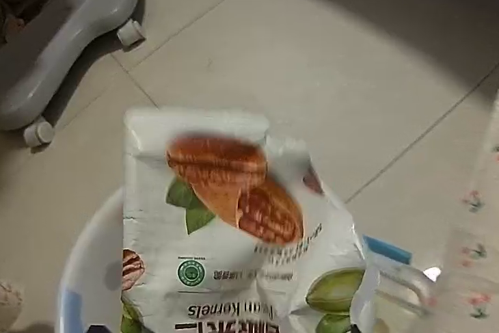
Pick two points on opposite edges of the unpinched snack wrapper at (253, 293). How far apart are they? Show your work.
Physical span ≈ 6.2 cm
Edges: (121, 284), (351, 300)
Apparent span = √((351 - 121)² + (300 - 284)²) = 231 px
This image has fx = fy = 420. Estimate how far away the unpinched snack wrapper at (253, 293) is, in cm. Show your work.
Distance = focal length × physical span / apparent span = 420 × 6.2 / 231 = 11.3 cm
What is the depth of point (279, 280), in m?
0.12
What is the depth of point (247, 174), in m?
0.12
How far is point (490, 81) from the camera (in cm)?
52.8
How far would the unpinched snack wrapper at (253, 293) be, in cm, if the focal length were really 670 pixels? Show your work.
Distance = focal length × physical span / apparent span = 670 × 6.2 / 231 = 18.0 cm
